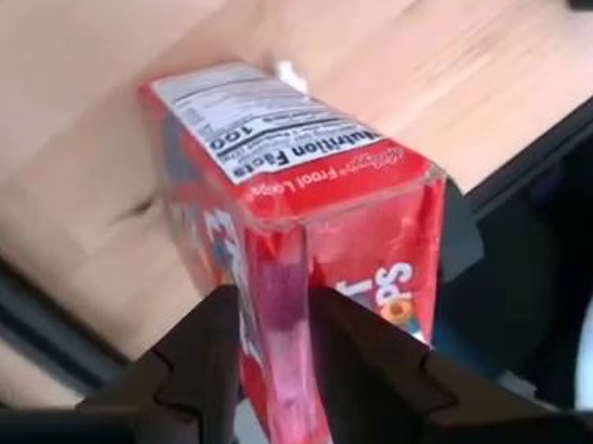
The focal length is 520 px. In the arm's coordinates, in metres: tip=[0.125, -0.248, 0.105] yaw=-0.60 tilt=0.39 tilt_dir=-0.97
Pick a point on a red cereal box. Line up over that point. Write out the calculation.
Red cereal box: pixel (298, 235)
Where the gripper would land: (278, 312)
Error right in the picture ≈ 0.001 m
Error up in the picture ≈ 0.021 m
Picture right, in the arm's axes = (cos(yaw), sin(yaw)) = (cos(-0.60), sin(-0.60)) = (0.825, -0.565)
Picture up, in the arm's axes = (-sin(yaw), cos(yaw)) = (0.565, 0.825)
Move = error right × picture right + error up × picture up = 0.001 × (0.825, -0.565) + 0.021 × (0.565, 0.825) = (0.013, 0.017) m
New position = tip + move = (0.125, -0.248) + (0.013, 0.017) = (0.138, -0.231) m
Length of the move = √(0.013² + 0.017²) = 0.021 m
Lined up to begin with (within 0.02 m)? 0.021 ≥ 0.02, so no
